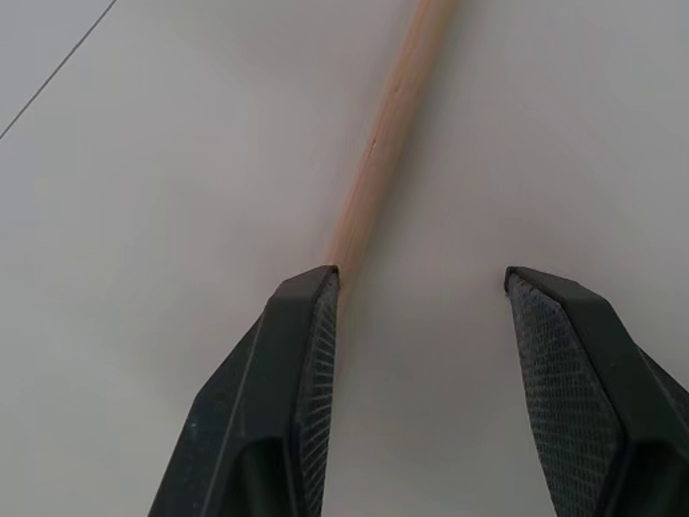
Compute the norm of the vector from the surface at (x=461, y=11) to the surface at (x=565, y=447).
Approx. 3.4 inches.

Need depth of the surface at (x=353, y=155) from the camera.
Approx. 4.4 inches.

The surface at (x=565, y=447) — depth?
Approx. 2.8 inches.

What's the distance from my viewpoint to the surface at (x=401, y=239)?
Approx. 4.1 inches.

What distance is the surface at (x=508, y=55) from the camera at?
Approx. 4.1 inches.

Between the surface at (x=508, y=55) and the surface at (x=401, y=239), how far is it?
Approx. 1.7 inches.

